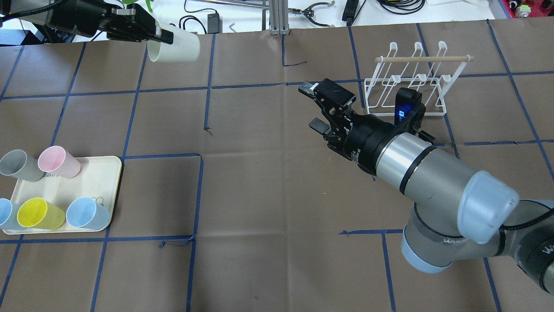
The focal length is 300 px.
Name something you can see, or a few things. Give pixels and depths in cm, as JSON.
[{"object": "black power adapter", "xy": [214, 21], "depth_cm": 121.4}, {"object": "pink ikea cup", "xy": [55, 158], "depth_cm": 87.1}, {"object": "coiled black cable", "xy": [398, 7], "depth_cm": 120.8}, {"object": "aluminium frame post", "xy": [278, 23], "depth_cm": 102.6}, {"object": "grey ikea cup", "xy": [14, 163], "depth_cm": 86.0}]
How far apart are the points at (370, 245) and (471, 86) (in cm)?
60.4
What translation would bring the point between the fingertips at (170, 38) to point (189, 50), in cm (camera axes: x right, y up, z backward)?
2.6, -1.2, -3.1
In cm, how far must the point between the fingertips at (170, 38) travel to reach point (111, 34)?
9.9
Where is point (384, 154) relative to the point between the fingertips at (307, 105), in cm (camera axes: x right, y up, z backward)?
8.9, -8.8, 13.3
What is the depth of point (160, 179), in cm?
86.9
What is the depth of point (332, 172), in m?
0.85
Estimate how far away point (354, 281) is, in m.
0.73
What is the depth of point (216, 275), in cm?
75.3
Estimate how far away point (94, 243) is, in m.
0.80
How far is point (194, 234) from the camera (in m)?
0.80
